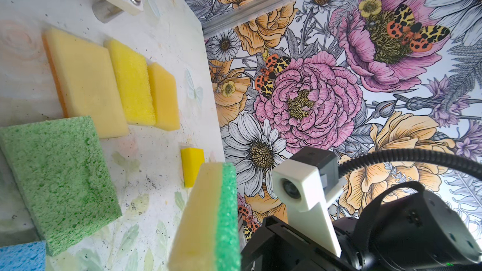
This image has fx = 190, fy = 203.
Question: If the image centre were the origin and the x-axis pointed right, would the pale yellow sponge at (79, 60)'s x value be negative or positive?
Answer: negative

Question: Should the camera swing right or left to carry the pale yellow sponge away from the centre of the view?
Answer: right

